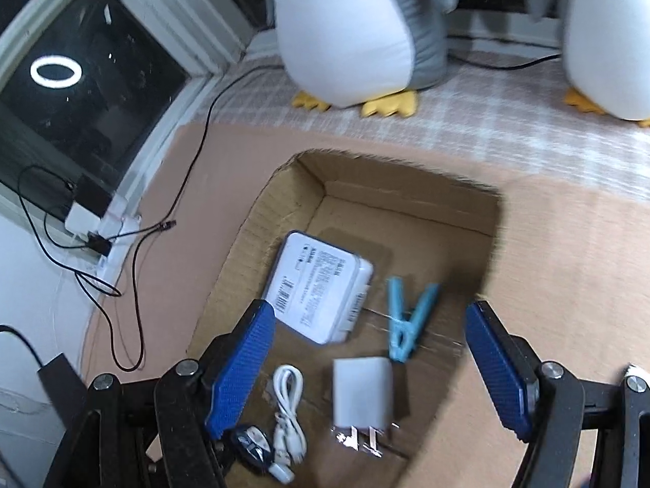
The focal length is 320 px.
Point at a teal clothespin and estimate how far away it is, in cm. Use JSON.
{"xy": [410, 322], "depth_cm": 19.3}
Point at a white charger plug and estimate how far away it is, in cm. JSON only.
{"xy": [361, 393], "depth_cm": 17.7}
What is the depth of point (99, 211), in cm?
35.8
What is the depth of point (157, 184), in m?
0.425
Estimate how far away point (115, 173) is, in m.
0.429
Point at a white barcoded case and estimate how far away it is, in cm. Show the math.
Location: (319, 285)
Opposite edges: (297, 333), (334, 245)
Span in the image = √((334 − 297)² + (333 − 245)²) = 95 px
Actual span ≈ 6.7 cm
Depth = focal length × actual span / span in the image = 320 × 6.7 / 95 = 22.6 cm
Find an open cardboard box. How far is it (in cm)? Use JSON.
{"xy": [408, 192], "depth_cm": 22.0}
